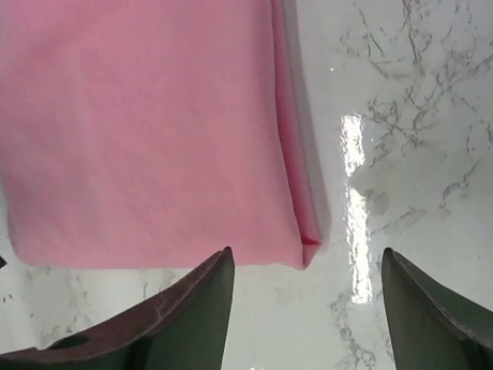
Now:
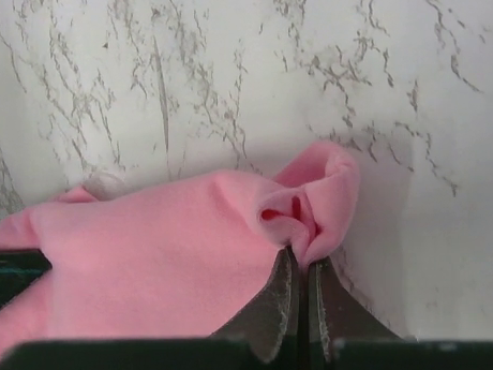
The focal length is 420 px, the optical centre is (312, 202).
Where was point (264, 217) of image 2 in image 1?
moved
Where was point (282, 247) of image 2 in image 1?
moved
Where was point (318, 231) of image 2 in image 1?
moved
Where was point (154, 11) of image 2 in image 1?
out of view
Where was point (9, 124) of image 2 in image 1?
out of view
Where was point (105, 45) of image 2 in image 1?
out of view
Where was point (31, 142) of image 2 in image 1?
out of view
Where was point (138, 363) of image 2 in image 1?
on the gripper
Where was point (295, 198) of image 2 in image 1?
moved
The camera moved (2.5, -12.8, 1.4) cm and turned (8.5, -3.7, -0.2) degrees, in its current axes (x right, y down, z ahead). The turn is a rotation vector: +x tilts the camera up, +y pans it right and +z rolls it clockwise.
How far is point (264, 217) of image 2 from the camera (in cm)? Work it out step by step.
Match in image 1: it moved, so can't triangulate
Depth ≈ 13.8 cm
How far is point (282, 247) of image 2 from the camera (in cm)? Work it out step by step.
Match in image 1: it moved, so can't triangulate
Depth ≈ 14.1 cm
